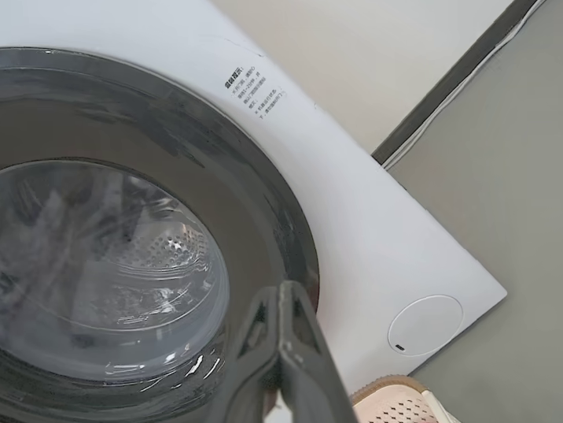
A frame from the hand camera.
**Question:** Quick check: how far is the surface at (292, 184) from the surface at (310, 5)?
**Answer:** ~44.9 centimetres.

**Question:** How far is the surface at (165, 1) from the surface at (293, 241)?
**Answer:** ~22.7 centimetres.

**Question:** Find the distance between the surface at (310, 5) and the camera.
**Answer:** ~68.2 centimetres.

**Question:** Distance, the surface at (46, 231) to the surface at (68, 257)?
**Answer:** ~4.0 centimetres.

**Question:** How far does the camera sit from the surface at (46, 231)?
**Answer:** ~41.2 centimetres.

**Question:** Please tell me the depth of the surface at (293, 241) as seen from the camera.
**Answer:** ~37.2 centimetres.

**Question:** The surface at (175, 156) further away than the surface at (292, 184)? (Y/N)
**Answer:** N.

